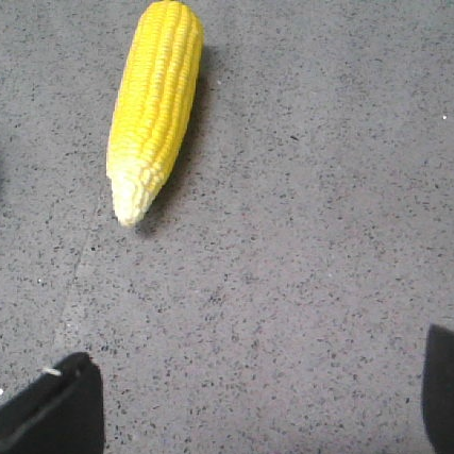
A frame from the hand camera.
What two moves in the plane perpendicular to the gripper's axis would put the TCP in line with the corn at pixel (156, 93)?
Move the gripper 67 millimeters to the left and 43 millimeters up.
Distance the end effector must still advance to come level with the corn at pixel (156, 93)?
242 millimeters or so.
